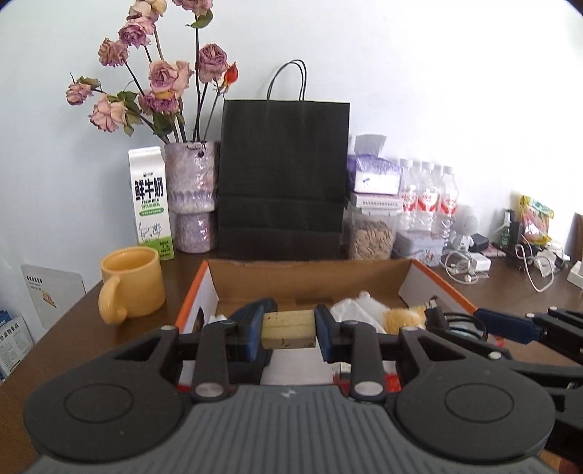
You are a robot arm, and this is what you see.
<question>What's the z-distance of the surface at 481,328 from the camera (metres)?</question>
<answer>About 0.159 meters</answer>
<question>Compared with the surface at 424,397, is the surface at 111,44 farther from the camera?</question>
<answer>Yes</answer>
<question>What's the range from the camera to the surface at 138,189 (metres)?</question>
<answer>About 0.462 meters</answer>
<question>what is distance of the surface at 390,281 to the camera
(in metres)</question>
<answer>About 0.420 meters</answer>
